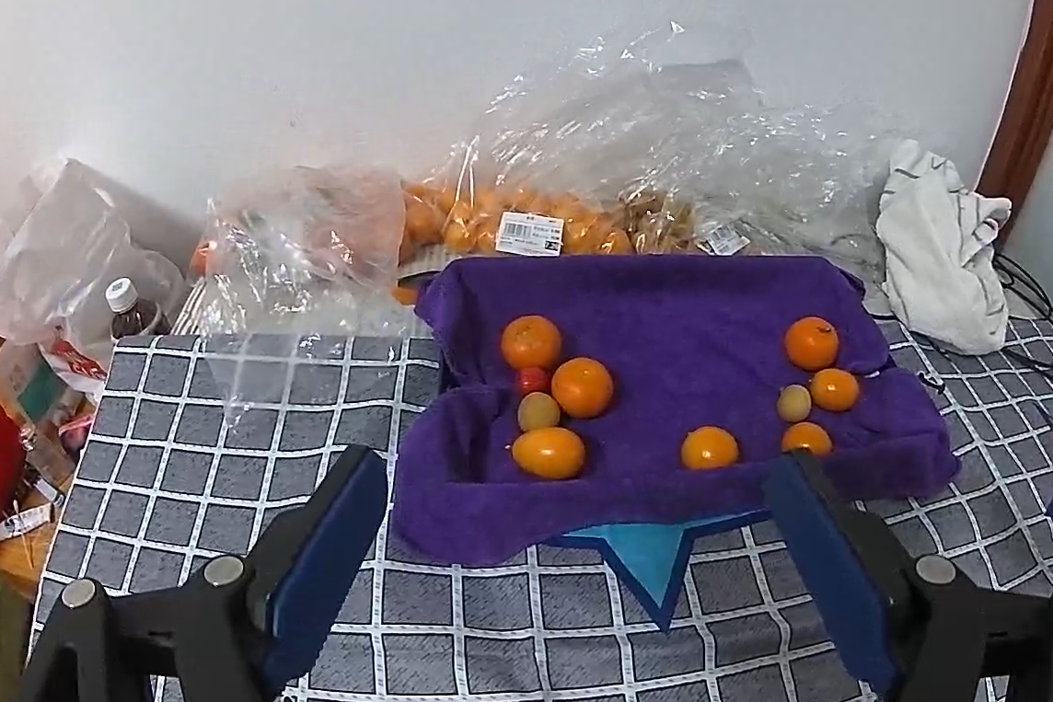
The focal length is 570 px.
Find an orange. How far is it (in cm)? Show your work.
Position in the image: (580, 385)
Endpoints: (551, 388), (613, 388)
Size in the image = 613 − 551 = 62 px
Actual size ≈ 3.9 cm
Distance from the camera = focal length × actual size / size in the image = 570 × 3.9 / 62 = 35.9 cm
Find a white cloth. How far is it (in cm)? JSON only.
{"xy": [938, 231], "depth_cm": 44.8}
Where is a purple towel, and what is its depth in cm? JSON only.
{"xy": [688, 330], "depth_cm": 44.1}
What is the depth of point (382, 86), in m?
0.50
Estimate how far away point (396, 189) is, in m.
0.48
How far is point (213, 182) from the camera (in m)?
0.52
